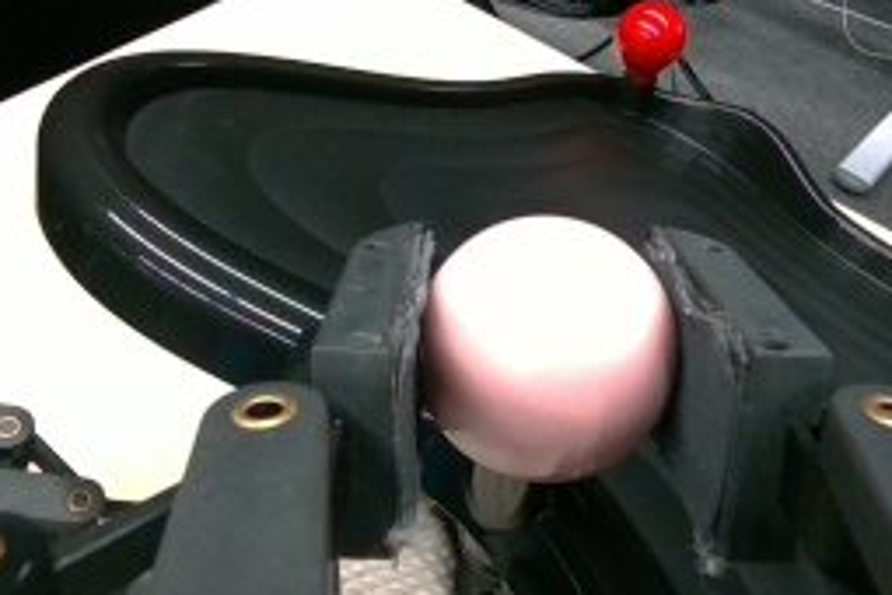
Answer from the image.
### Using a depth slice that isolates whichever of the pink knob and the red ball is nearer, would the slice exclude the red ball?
yes

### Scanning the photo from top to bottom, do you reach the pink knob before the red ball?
no

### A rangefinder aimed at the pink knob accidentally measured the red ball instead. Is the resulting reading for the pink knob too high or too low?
too high

